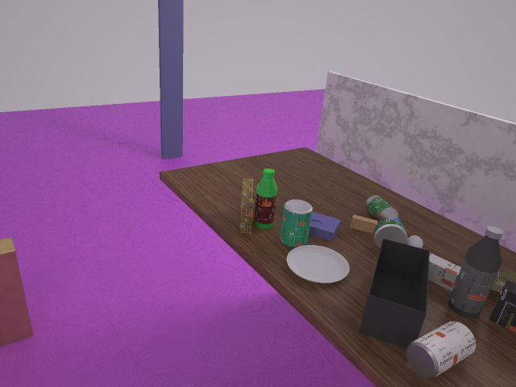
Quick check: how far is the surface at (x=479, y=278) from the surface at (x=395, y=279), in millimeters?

195

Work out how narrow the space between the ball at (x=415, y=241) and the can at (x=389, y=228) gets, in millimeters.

11

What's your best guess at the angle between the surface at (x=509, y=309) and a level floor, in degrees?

90

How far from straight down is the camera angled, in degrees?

64

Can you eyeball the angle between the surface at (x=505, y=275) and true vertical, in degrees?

90

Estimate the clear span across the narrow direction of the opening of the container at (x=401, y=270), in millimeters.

103

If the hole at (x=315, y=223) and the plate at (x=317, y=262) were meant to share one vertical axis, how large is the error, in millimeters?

171

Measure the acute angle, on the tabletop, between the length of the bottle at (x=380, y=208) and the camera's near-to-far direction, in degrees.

20

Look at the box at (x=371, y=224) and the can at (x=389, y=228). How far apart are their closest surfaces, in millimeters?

51

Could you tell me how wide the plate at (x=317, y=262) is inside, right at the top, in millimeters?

145

